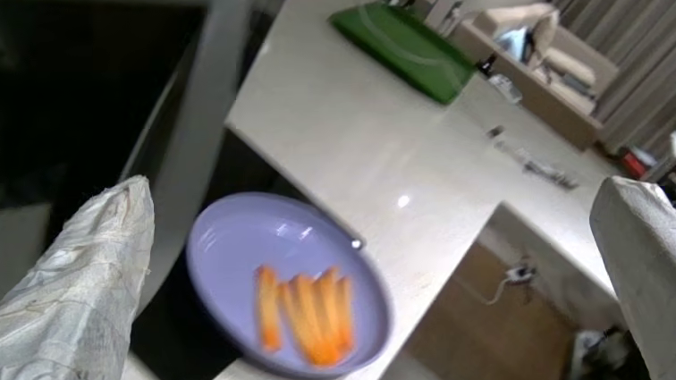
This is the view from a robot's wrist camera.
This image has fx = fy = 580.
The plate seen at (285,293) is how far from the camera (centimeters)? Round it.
51 centimeters
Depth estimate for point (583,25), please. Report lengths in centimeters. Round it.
311 centimeters
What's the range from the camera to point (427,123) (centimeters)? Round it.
106 centimeters
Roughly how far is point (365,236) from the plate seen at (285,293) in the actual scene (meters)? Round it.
0.19 meters
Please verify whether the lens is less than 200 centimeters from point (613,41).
no
